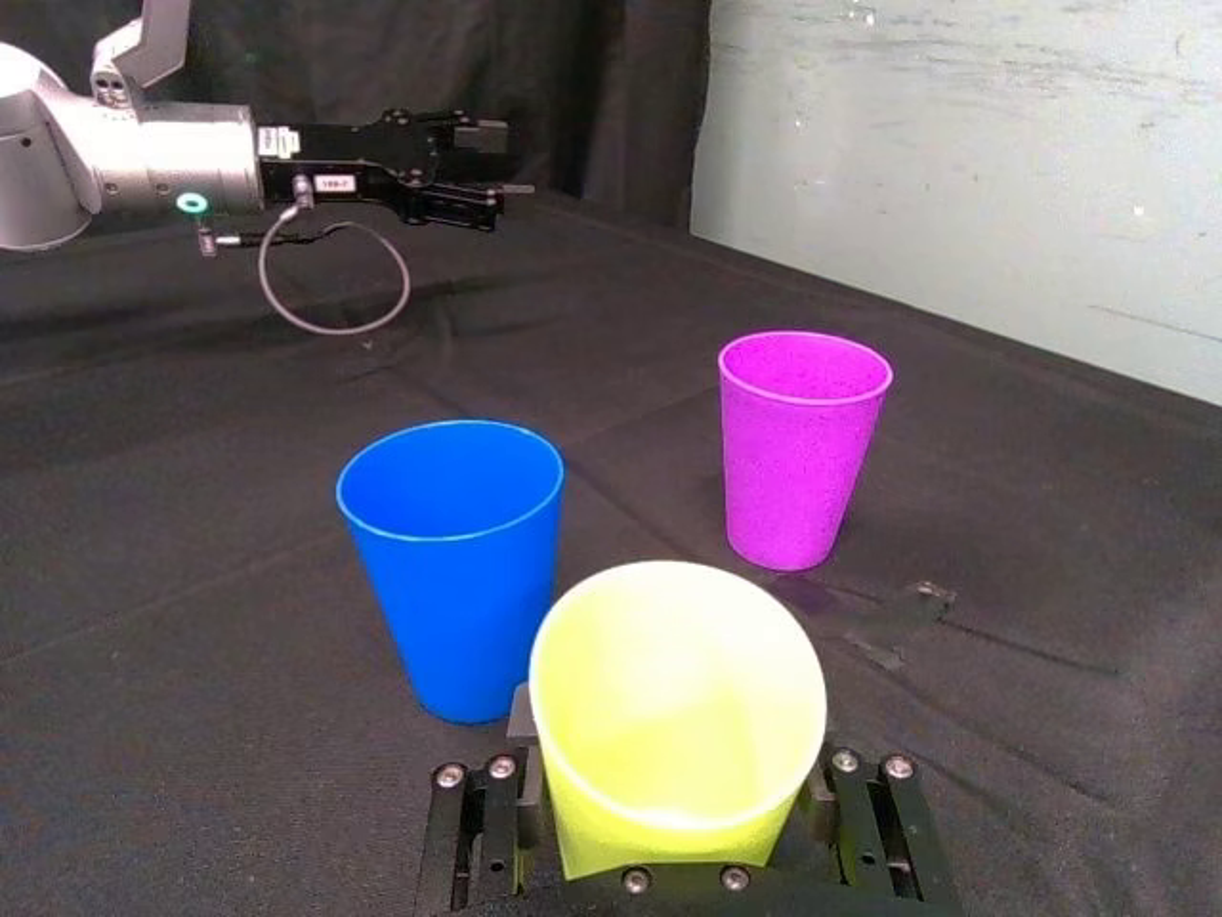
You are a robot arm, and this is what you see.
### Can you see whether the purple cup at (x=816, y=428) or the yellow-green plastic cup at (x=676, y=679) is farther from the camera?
purple cup

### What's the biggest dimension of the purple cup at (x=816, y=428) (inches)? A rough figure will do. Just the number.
4

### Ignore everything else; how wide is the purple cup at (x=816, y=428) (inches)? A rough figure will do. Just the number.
2

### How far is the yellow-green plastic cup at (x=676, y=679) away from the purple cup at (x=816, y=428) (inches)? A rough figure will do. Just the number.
4

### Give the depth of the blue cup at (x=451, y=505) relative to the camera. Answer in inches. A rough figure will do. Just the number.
10

